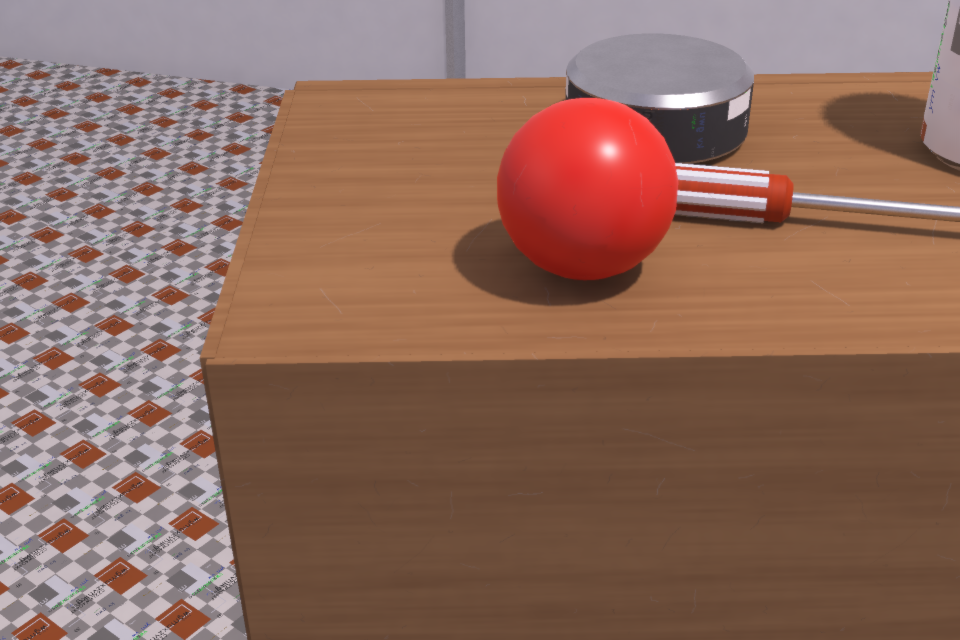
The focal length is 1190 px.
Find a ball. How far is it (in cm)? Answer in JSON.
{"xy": [587, 188], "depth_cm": 40.5}
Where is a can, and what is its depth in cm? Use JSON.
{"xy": [671, 89], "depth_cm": 51.3}
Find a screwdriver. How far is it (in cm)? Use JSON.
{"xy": [776, 198], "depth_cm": 47.2}
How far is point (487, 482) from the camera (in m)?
0.435
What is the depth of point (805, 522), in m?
0.448
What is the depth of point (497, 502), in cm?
44.0
